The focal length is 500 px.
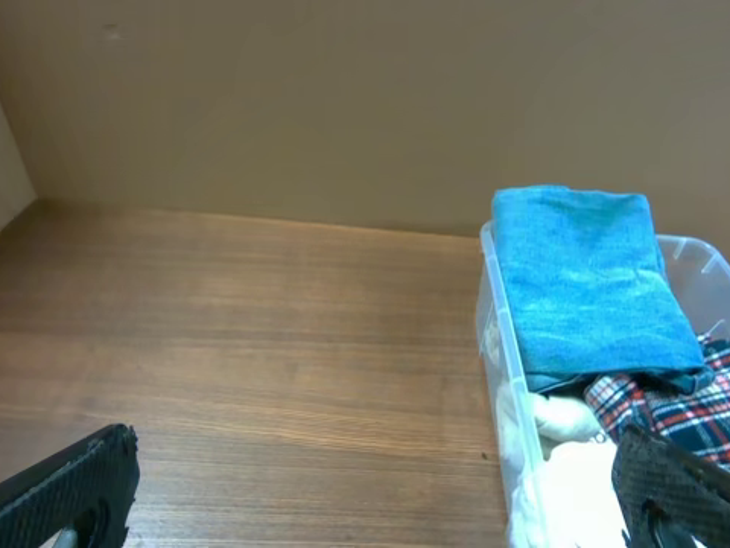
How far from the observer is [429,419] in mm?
516

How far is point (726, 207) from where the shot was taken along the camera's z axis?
69.6 centimetres

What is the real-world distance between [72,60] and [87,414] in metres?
0.45

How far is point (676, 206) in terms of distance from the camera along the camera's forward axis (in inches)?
27.64

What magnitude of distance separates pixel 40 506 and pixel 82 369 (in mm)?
545

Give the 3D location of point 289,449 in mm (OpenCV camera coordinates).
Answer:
(-73, 171, 483)

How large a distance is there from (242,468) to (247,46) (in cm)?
48.5

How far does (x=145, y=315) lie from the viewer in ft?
2.00

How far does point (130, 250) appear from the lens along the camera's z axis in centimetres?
70.4

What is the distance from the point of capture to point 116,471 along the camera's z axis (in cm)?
8.9

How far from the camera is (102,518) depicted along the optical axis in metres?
0.09

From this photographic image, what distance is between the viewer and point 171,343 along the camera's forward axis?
0.58 metres

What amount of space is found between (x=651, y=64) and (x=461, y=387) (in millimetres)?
450

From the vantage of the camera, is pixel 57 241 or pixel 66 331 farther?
pixel 57 241

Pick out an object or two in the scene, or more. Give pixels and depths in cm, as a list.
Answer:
- pale wall (349, 92): 63.8 cm

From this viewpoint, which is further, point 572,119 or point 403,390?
point 572,119

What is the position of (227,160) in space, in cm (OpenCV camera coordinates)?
(-19.8, -16.4, 71.9)

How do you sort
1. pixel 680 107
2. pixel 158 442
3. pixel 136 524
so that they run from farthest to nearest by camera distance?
pixel 680 107, pixel 158 442, pixel 136 524
